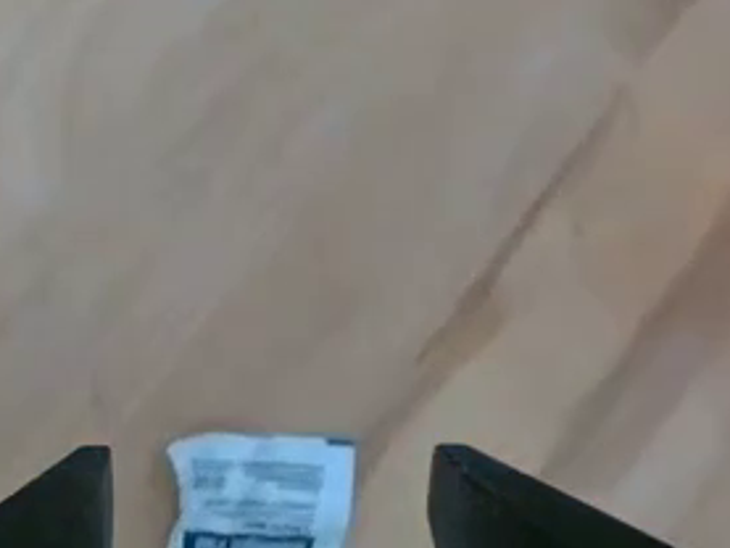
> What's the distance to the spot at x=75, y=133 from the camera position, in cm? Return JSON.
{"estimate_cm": 18.5}
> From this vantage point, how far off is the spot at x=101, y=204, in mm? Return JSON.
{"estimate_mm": 187}
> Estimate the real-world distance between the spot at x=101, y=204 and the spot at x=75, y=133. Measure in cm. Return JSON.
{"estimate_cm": 1.7}
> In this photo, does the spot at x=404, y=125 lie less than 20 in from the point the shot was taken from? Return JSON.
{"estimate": true}
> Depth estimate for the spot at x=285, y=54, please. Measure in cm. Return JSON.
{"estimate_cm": 21.0}
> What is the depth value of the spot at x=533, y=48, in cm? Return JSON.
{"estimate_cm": 24.2}
